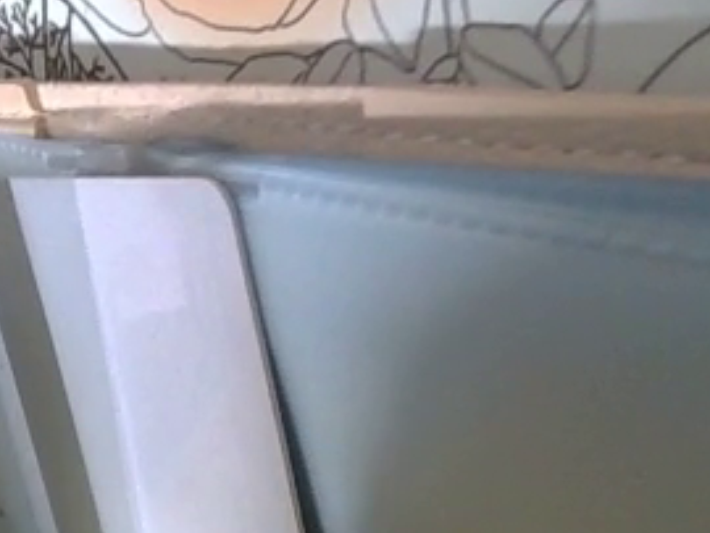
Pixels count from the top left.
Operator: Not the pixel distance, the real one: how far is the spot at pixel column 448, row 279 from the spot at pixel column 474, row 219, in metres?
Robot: 0.005 metres
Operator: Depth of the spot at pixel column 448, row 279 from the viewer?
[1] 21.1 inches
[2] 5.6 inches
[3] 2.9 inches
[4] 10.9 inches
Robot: 3
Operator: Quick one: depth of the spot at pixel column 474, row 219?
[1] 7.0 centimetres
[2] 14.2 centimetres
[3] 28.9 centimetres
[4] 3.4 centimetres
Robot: 1
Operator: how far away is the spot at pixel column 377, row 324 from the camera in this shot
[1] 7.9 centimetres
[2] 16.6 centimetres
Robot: 1
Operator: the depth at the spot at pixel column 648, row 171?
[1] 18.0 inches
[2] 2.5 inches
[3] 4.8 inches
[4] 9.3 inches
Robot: 2
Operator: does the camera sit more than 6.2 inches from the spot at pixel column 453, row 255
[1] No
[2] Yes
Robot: 1
